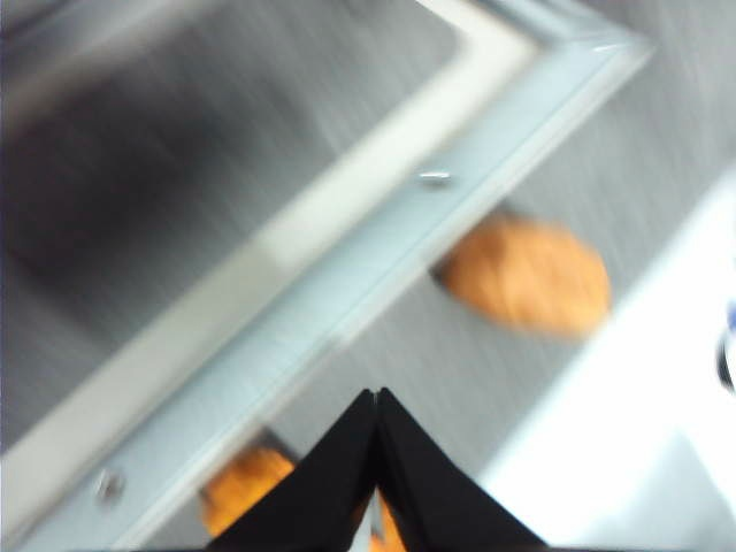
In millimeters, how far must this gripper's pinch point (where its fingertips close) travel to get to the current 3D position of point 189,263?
155

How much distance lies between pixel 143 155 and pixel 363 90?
11.5 cm

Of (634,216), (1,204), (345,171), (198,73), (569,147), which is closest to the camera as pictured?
(1,204)

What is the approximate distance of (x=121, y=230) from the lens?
0.234 meters

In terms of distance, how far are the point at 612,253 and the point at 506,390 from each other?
11.9 centimetres

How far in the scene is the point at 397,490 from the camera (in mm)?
80

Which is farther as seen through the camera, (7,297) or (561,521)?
(561,521)

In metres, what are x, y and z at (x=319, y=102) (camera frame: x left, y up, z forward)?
(0.029, 0.089, 0.267)

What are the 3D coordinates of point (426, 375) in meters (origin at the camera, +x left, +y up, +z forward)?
(-0.028, -0.056, 0.296)

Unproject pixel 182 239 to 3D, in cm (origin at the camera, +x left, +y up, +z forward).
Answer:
(9.1, 1.7, 24.4)

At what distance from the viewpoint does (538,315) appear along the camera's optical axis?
286mm

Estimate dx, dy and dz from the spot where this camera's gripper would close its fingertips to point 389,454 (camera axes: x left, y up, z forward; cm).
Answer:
(-0.1, -0.1, -3.3)

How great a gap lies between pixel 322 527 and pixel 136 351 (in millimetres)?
196

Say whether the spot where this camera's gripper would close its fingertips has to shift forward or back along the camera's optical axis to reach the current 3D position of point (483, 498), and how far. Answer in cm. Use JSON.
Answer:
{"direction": "back", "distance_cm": 4.9}

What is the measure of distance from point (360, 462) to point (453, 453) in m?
0.233

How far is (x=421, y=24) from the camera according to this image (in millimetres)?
288

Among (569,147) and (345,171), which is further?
(569,147)

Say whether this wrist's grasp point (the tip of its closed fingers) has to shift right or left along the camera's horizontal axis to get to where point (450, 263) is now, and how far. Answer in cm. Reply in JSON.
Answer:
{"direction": "right", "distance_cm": 4.1}

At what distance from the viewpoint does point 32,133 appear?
22.1cm

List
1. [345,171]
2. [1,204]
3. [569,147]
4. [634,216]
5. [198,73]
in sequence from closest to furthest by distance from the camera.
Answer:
[1,204] < [198,73] < [345,171] < [569,147] < [634,216]

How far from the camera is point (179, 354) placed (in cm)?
24.5

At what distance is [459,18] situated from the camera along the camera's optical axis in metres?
0.297

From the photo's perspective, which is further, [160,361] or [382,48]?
[382,48]

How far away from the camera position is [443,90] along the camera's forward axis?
0.294 m

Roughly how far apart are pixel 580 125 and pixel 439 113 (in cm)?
10.2

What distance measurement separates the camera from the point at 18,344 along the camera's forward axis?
220 mm
